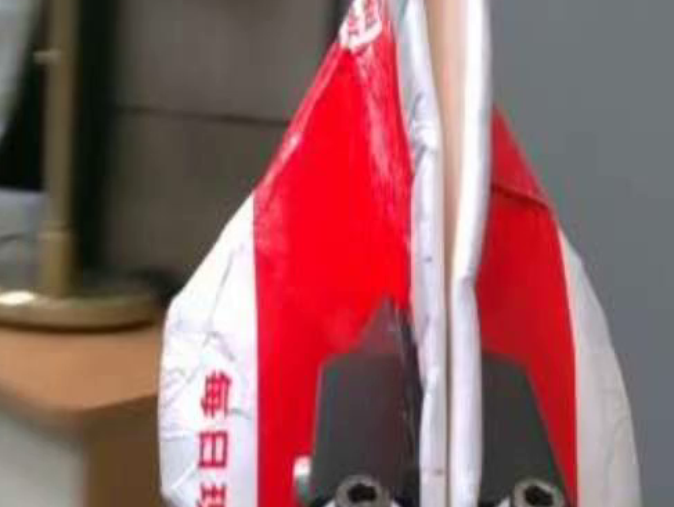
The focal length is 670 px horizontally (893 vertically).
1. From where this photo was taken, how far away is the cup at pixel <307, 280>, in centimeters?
14.4 centimeters
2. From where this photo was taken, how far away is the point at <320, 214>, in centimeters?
14.6 centimeters
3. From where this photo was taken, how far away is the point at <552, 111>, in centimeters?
57.5 centimeters
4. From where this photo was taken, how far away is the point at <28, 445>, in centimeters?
48.5 centimeters
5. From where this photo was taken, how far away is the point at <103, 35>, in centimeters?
92.5 centimeters
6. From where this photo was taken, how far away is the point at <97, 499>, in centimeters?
46.9 centimeters
